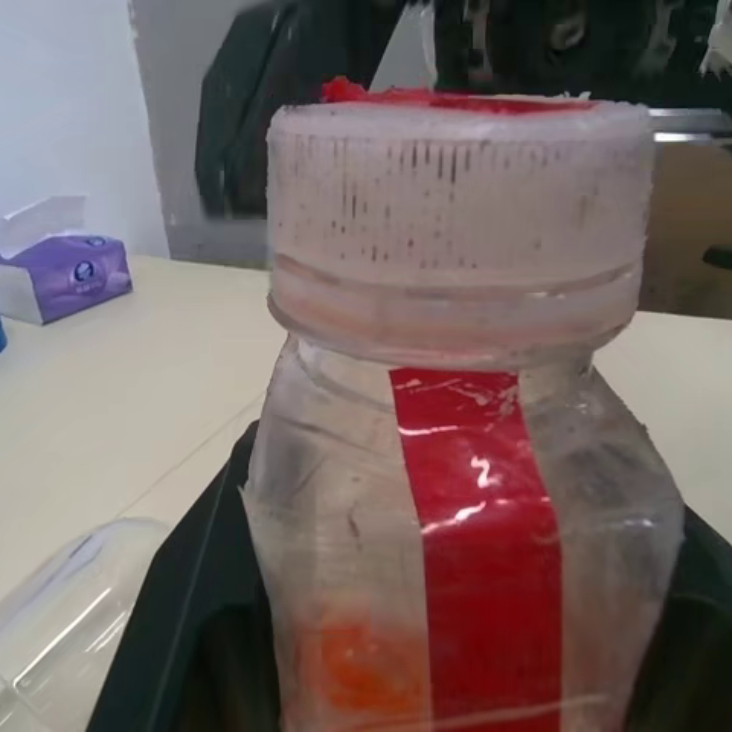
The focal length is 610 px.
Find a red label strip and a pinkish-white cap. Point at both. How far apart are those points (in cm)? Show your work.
Red label strip: pixel (487, 519), depth ≈ 5.6 cm
Pinkish-white cap: pixel (478, 237), depth ≈ 5.6 cm
Offset across the image ≈ 2.6 cm
Depth offset = 5.6 − 5.6 = 0.0 cm
Total distance = √(offset across the image² + depth offset²) = √(2.6² + 0.0²) = 2.6 cm
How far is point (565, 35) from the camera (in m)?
0.123
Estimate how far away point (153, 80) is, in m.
0.825
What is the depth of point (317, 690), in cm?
6.1
